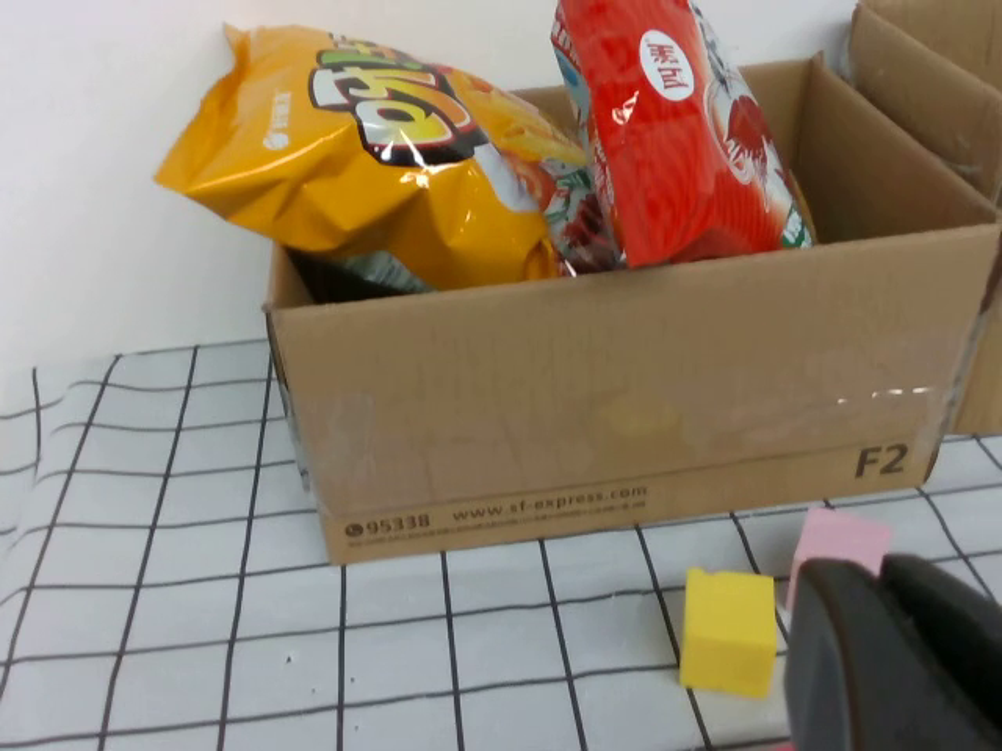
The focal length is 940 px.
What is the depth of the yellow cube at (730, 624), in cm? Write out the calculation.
Actual span ≈ 5.0 cm
Endpoints: (726, 690), (734, 573)
Apparent span = √((734 - 726)² + (690 - 573)²) = 117 px
Depth = focal length × actual span / apparent span = 940 × 5.0 / 117 = 40.2 cm
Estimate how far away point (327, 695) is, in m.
0.421
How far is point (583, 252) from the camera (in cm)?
45.9
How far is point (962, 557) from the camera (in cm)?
46.9
